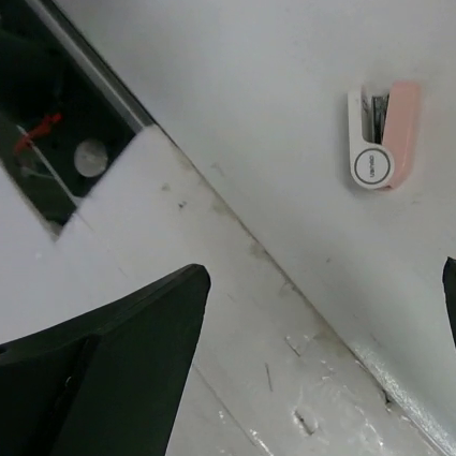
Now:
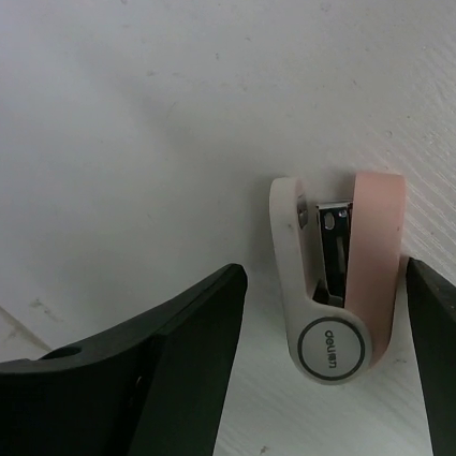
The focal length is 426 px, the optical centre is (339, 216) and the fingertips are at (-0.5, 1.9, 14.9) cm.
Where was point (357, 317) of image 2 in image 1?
[388, 150]
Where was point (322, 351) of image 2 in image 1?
[367, 166]
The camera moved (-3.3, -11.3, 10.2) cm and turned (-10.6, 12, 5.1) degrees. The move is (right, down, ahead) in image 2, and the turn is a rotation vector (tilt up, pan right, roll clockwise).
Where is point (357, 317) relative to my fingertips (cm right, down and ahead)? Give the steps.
In image 1: (388, 150)
Lens distortion: small
Corrected for the turn = (388, 150) rotated by (10.6, -12, -5.1) degrees = (288, 66)
Shift in y = 66 − 317 = -251 px
Pixels from centre = 66 − 216 = -150 px
Depth = (focal length × move down − pixels from centre × move ahead) / shift = (426 × (-11.3) − (-150) × 10.2) / (-251) = (-4813.8 − (-1530)) / (-251) = -3283.8 / (-251) = 13.1 cm
Right of the camera = (x − centre x) × depth / focal length = (357 − 339) × 13.1 / 426 = 0.6 cm
Down from the camera = (y − centre y) × depth / focal length = (317 − 216) × 13.1 / 426 = 3.1 cm
From the fingertips = (right, down, depth) − fingertips = (0.6, 3.1, 13.1) − (-0.5, 1.9, 14.9) = (1.1, 1.2, -1.8) cm
Between the fingers? yes
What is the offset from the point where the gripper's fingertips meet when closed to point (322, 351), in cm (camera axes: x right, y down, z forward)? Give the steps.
In image 1: (367, 166)
Lens distortion: small
Corrected for the turn = (367, 166) rotated by (10.6, -12, -5.1) degrees = (268, 84)
Shift in y = 84 − 351 = -267 px
Pixels from centre = 84 − 216 = -132 px
Depth = (focal length × move down − pixels from centre × move ahead) / shift = (426 × (-11.3) − (-132) × 10.2) / (-267) = (-4813.8 − (-1346.4)) / (-267) = -3467.4 / (-267) = 13.0 cm
Right of the camera = (x − centre x) × depth / focal length = (322 − 339) × 13.0 / 426 = -0.5 cm
Down from the camera = (y − centre y) × depth / focal length = (351 − 216) × 13.0 / 426 = 4.1 cm
From the fingertips = (right, down, depth) − fingertips = (-0.5, 4.1, 13.0) − (-0.5, 1.9, 14.9) = (0.0, 2.2, -1.9) cm
Between the fingers? maybe
